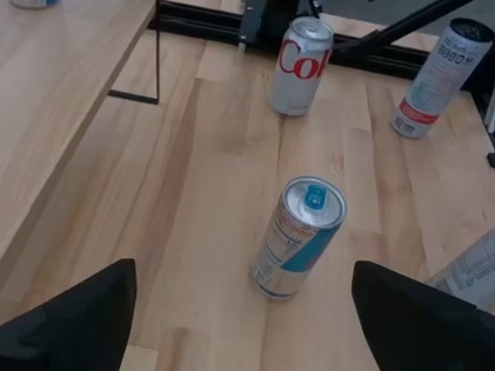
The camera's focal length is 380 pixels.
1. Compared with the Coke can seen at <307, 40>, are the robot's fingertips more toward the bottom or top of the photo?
bottom
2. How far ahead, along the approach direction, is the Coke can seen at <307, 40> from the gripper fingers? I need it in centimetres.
about 42.4 centimetres
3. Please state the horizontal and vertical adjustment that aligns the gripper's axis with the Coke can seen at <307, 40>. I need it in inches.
3.8 inches right, then 3.9 inches up
